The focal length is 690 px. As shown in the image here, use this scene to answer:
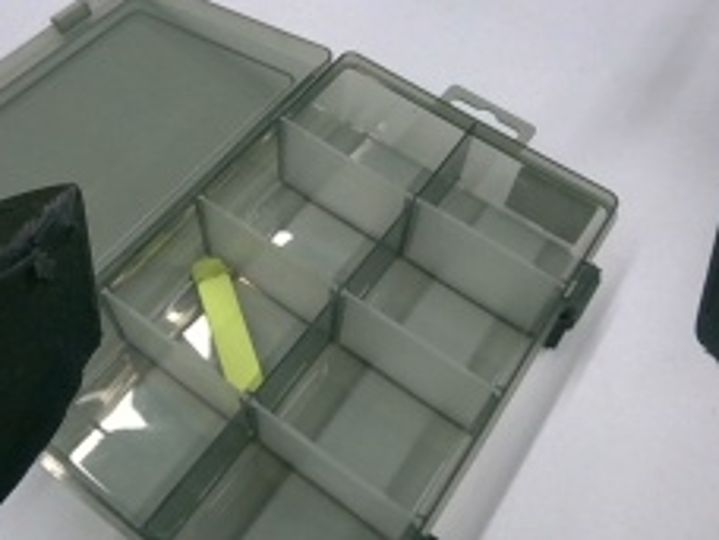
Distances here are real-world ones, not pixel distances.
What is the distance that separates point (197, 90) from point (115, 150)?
0.161 ft

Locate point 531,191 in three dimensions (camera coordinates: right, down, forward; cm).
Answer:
(7.1, -3.3, 28.5)

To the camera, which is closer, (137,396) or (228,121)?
(137,396)

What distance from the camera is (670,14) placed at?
38.9 cm

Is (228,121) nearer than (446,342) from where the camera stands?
No

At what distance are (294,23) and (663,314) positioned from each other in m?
0.232

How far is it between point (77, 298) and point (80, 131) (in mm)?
248

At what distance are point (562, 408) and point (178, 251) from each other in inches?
6.48

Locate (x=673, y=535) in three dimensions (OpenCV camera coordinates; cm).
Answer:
(11.0, 9.3, 24.5)

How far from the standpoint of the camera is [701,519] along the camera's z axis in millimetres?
249

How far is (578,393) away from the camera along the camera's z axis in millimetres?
269

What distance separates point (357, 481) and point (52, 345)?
0.454 feet

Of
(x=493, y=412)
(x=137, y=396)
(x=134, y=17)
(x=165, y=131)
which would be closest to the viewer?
(x=493, y=412)

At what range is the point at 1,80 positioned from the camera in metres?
0.315

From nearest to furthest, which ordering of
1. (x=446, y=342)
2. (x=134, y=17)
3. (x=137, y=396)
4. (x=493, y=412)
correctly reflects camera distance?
(x=493, y=412)
(x=137, y=396)
(x=446, y=342)
(x=134, y=17)

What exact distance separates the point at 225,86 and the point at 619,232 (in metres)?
0.194

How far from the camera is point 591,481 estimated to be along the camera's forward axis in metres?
0.252

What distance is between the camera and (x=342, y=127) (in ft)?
1.055

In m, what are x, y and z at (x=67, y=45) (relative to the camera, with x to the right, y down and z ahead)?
(-0.144, -0.111, 0.331)

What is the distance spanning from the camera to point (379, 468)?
0.247 metres

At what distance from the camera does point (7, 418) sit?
0.074m

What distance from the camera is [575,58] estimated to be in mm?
363
